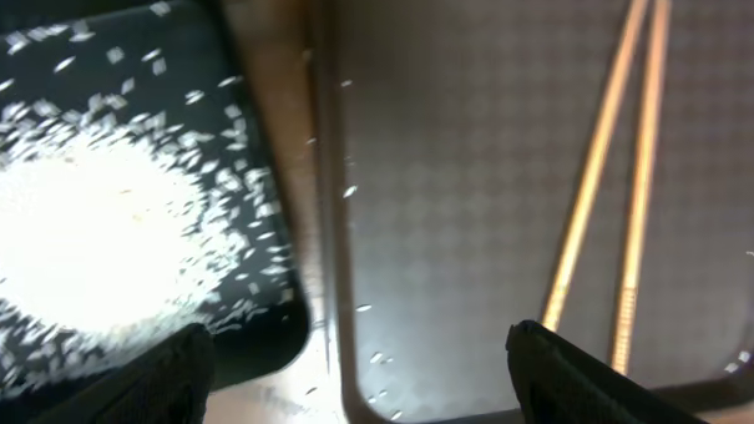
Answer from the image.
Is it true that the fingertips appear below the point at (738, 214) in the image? Yes.
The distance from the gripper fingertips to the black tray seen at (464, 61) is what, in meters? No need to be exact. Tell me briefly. approx 0.17 metres
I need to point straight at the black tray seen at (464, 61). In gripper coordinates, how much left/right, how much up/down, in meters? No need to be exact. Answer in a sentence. The gripper should go 0.06 metres right and 0.04 metres up.
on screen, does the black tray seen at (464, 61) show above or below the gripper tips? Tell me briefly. The black tray seen at (464, 61) appears above the gripper tips in the image.
